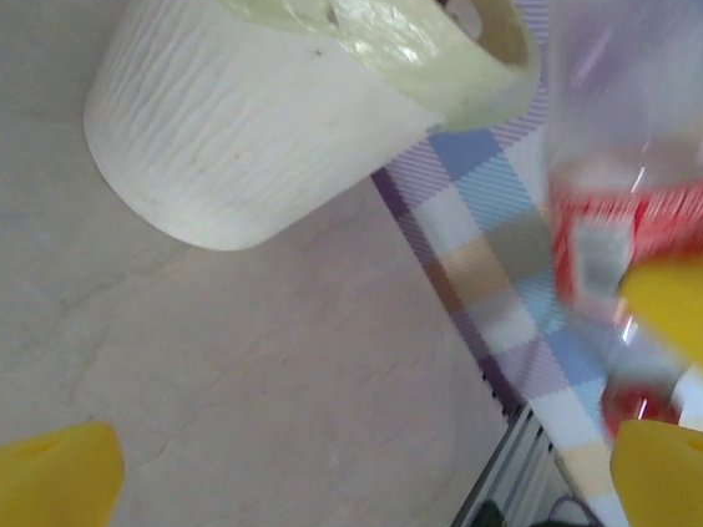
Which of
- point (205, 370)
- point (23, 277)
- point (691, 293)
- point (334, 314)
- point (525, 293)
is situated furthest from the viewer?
point (525, 293)

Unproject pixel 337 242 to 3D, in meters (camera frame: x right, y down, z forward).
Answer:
(-0.017, -0.026, 0.599)

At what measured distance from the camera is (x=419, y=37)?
25.2cm

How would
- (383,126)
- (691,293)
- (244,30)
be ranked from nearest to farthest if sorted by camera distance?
1. (691,293)
2. (244,30)
3. (383,126)

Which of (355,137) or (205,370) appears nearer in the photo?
(355,137)

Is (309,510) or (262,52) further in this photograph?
(309,510)

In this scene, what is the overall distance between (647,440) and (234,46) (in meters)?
0.275

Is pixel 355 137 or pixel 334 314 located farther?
pixel 334 314

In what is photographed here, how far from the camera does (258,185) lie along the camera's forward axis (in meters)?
0.366

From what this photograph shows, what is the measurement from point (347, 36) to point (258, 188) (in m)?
0.149

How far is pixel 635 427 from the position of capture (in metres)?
0.086

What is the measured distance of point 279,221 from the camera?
44.0 cm

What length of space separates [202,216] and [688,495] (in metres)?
0.383

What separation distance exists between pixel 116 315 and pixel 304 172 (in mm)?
179

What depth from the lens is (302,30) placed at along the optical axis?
0.256 metres

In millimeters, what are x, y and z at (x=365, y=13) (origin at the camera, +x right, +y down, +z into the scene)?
(7, -125, 242)

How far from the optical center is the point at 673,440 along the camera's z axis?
3.06 inches

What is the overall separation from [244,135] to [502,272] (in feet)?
1.682

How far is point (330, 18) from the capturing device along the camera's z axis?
0.806 ft

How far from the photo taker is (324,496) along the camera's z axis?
42.9cm

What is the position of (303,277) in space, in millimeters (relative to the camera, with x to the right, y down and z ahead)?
(-52, 15, 531)

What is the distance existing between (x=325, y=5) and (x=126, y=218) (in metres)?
0.262

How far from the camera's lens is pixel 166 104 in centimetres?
32.9
